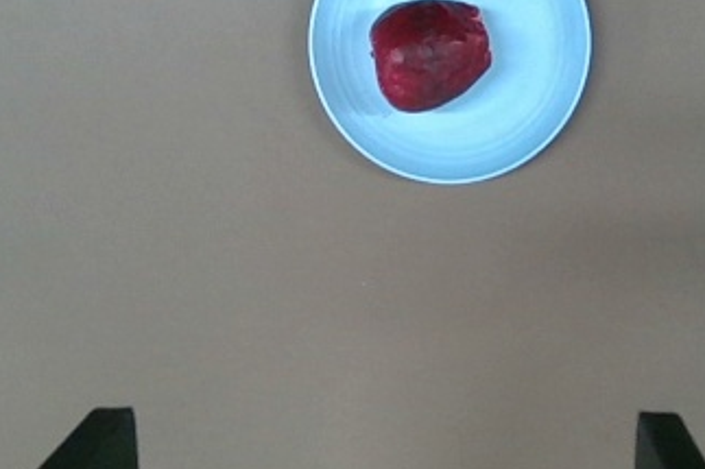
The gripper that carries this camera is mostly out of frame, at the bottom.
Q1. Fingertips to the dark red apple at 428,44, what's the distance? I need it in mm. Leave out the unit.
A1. 403

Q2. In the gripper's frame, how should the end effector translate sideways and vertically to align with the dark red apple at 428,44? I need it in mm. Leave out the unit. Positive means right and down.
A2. 3, -91

